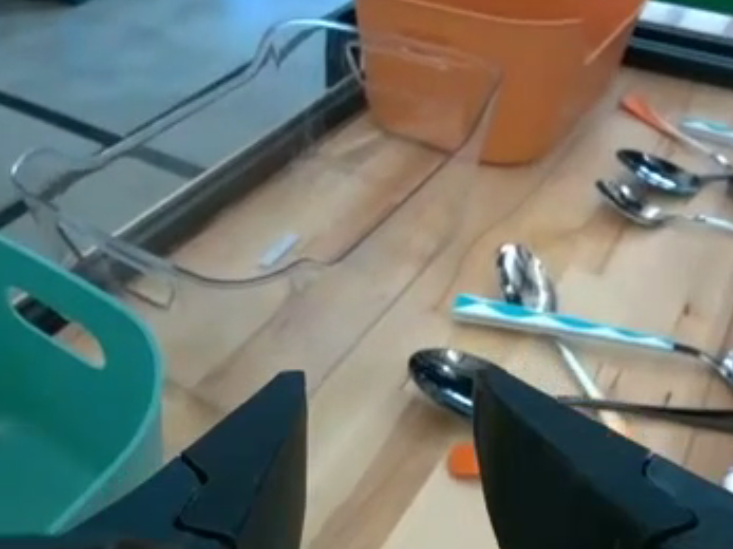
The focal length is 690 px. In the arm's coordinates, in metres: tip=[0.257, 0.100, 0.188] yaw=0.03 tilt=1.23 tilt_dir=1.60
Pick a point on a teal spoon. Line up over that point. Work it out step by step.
Teal spoon: pixel (638, 338)
Going straight down, the gripper lands: below the image
Error right in the image ≈ 0.161 m
Error up in the image ≈ 0.199 m
Image right, in the arm's axes = (cos(yaw), sin(yaw)) = (cos(0.03), sin(0.03)) = (1.000, 0.030)
Image up, in the arm's axes = (-sin(yaw), cos(yaw)) = (-0.030, 1.000)
Move = error right × image right + error up × image up = 0.161 × (1.000, 0.030) + 0.199 × (-0.030, 1.000) = (0.155, 0.204) m
New position = tip + move = (0.257, 0.100) + (0.155, 0.204) = (0.412, 0.304) m
Length of the move = √(0.155² + 0.204²) = 0.256 m
Already lined up (within 0.02 m)? 0.256 ≥ 0.02, so no
